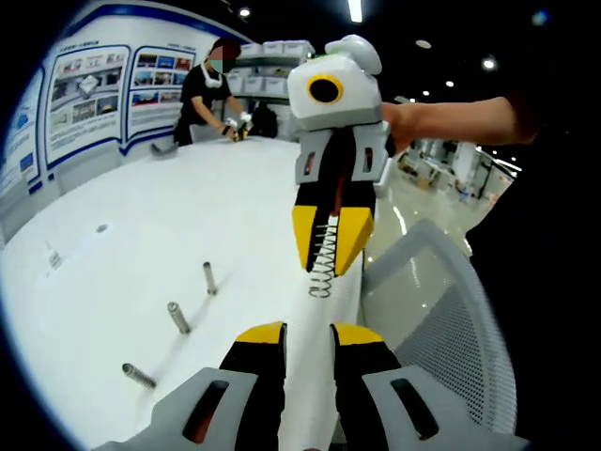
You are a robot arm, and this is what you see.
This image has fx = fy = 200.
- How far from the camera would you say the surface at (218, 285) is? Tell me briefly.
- Somewhere near 28.4 centimeters.
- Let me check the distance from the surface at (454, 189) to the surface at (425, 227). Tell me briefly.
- Roughly 594.1 centimeters.
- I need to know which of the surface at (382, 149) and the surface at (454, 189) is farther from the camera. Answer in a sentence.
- The surface at (454, 189) is further.
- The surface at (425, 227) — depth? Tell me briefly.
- About 28.4 centimeters.
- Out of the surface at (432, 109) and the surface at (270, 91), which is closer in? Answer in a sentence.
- The surface at (432, 109) is closer.
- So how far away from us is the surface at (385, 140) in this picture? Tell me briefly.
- 14.2 centimeters or so.
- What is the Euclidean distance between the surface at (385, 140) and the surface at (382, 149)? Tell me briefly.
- About 1.3 centimeters, straight-line.
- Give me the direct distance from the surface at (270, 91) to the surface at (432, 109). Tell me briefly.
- Roughly 254.9 centimeters in a straight line.
